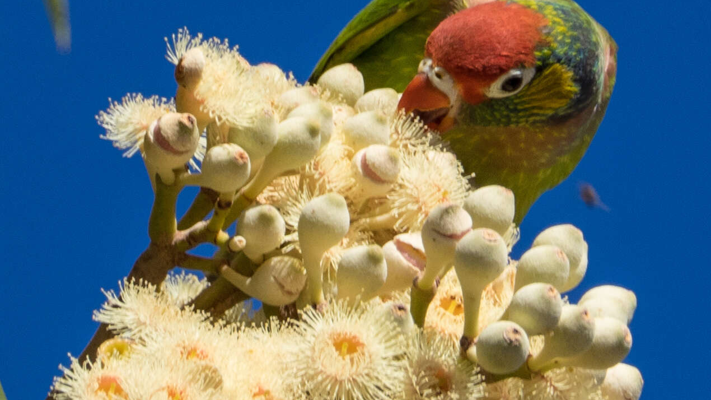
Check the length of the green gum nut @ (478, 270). 0.021 meters
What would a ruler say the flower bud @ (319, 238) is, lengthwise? 0.022 meters
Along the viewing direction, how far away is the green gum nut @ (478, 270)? 0.305 meters
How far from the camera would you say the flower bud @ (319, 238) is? 0.311 meters
